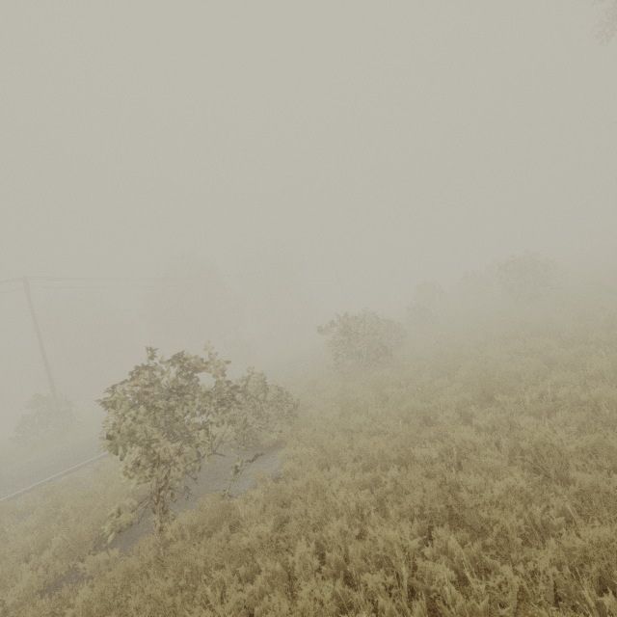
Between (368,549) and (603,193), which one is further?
(603,193)

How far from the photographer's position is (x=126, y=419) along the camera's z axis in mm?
6363

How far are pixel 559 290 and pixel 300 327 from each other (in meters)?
34.6

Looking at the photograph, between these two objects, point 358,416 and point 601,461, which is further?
point 358,416

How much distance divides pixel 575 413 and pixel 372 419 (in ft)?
15.0

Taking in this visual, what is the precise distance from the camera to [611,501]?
372cm

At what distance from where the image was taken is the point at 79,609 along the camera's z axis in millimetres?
4309

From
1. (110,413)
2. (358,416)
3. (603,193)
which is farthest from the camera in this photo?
(603,193)

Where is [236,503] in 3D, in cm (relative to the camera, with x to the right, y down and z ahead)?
(-140, 381, 602)

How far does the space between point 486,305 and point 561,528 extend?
24761 mm

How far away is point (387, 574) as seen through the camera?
397cm

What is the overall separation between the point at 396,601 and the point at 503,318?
16.1m

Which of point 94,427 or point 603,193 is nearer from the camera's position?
point 94,427

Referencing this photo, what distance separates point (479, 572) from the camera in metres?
3.71

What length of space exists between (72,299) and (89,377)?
1206cm

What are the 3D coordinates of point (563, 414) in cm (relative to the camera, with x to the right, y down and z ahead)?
(493, 204, 596)

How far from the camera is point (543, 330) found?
1226 cm

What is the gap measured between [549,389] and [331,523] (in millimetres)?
5848

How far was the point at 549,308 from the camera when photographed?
15789 millimetres

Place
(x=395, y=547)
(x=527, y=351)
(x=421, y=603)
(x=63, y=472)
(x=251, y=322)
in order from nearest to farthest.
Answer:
(x=421, y=603) → (x=395, y=547) → (x=527, y=351) → (x=63, y=472) → (x=251, y=322)

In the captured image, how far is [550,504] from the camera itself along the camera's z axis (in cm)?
412
